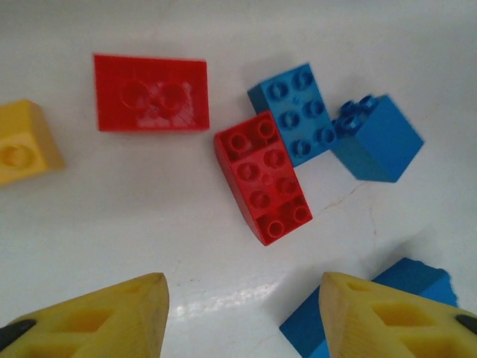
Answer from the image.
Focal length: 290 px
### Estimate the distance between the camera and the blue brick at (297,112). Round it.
Approximately 6in.

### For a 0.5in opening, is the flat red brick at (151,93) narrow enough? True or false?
False.

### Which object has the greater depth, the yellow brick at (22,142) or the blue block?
The blue block.

